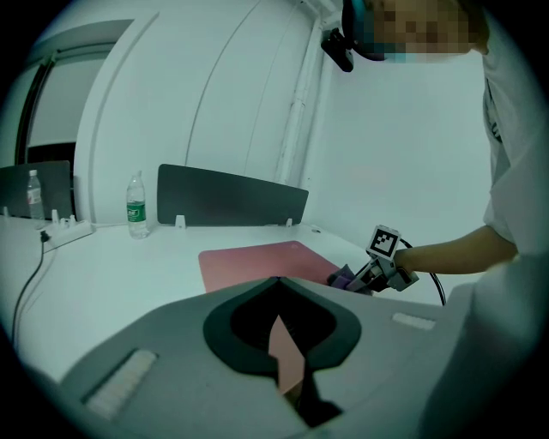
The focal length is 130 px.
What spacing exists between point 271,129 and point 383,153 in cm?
70.5

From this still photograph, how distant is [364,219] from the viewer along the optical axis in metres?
0.727

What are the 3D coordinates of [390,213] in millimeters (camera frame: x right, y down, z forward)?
(672, -26, 613)

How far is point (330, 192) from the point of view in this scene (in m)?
0.901

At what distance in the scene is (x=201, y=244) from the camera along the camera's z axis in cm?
41.2

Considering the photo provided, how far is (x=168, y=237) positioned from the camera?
0.388 meters

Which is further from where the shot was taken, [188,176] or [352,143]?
[352,143]

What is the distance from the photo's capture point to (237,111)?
53.6cm

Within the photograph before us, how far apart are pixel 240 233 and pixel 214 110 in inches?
24.06

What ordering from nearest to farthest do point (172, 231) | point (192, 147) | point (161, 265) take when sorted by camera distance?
point (161, 265)
point (172, 231)
point (192, 147)

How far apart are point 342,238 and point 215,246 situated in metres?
0.790

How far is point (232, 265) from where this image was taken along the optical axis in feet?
1.153

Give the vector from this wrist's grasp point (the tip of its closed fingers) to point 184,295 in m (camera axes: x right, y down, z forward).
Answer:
(-0.200, 0.110, 0.102)

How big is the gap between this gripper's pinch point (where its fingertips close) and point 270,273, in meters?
0.270

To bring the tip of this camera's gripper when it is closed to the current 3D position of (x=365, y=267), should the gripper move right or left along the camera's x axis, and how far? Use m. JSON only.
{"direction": "right", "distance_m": 0.225}

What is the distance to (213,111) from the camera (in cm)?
47.8

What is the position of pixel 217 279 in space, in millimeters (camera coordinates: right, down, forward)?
(-145, 153, 286)

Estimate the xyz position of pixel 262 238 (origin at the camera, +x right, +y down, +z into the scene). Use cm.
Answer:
(-6.0, 9.7, 57.9)

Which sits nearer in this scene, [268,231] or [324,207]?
[268,231]

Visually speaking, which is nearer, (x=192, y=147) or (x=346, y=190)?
(x=192, y=147)

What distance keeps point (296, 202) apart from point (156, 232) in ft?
2.391

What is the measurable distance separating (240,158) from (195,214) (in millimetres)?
373

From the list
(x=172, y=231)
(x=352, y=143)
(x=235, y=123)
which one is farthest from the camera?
(x=352, y=143)

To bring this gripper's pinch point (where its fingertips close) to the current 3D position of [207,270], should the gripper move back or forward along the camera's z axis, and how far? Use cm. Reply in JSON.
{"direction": "forward", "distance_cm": 19.3}

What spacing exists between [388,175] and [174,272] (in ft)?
3.492

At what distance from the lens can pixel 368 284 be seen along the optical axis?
26.0cm

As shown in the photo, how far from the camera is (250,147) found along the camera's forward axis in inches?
25.69
